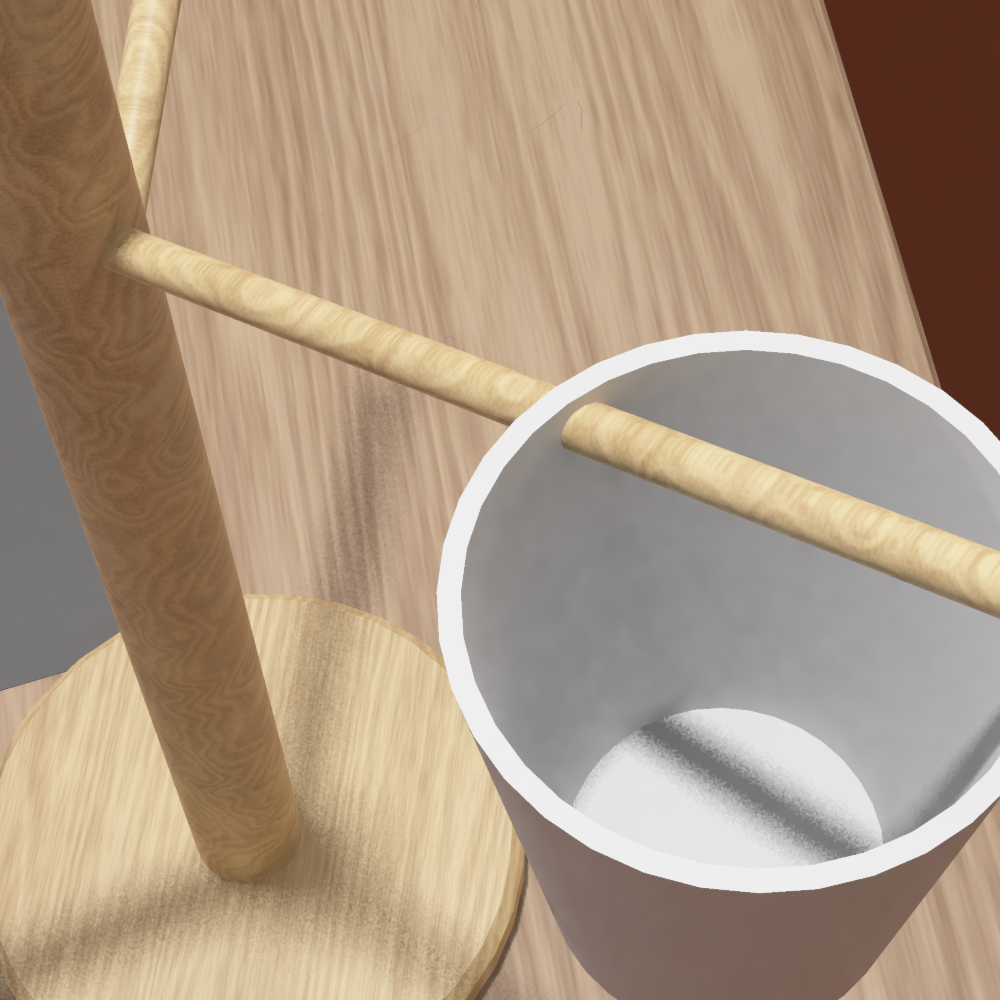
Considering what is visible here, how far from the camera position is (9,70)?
34.9 centimetres

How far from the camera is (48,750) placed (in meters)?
0.630

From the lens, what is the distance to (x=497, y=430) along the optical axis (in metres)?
0.688

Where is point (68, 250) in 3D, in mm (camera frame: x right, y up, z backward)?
(-65, 38, -386)

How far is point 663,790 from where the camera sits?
396mm

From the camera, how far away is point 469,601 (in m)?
0.324

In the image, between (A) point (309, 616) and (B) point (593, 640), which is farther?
(A) point (309, 616)

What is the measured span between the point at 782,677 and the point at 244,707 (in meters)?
0.174

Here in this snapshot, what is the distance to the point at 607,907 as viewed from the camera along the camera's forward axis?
326 millimetres

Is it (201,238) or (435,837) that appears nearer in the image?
(435,837)

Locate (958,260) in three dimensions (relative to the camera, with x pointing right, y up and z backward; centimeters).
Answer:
(17.5, 9.2, -98.1)

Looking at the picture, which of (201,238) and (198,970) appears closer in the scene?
(198,970)

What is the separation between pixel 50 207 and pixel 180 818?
27.1 centimetres

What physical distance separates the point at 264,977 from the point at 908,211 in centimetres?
55.2

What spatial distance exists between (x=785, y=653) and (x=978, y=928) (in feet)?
0.823

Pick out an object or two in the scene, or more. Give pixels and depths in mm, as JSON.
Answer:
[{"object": "cup", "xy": [727, 671], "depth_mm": 394}]

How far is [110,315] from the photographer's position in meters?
0.404

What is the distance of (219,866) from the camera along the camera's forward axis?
60.5 centimetres
